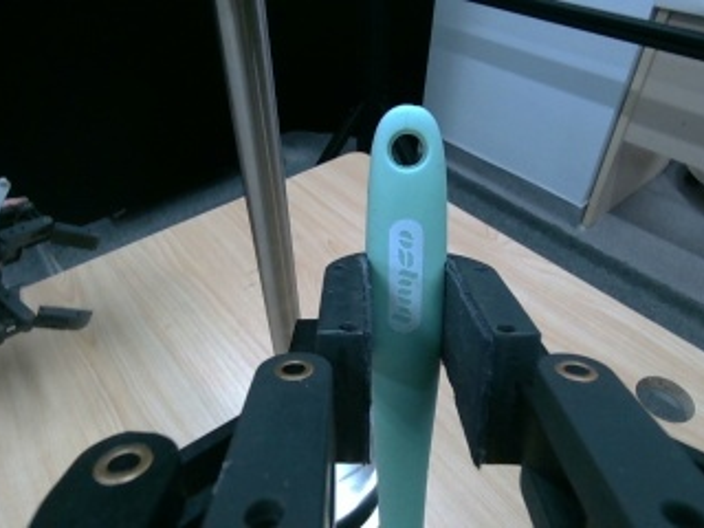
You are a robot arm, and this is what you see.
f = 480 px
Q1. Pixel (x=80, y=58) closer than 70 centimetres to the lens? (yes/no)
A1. No.

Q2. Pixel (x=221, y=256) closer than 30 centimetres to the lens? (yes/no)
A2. No.

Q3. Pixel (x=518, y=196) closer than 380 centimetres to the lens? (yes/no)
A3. Yes.

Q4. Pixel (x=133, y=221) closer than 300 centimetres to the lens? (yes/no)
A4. Yes.

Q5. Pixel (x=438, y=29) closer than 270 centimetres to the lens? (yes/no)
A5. Yes.

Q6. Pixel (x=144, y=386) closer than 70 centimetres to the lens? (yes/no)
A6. Yes.

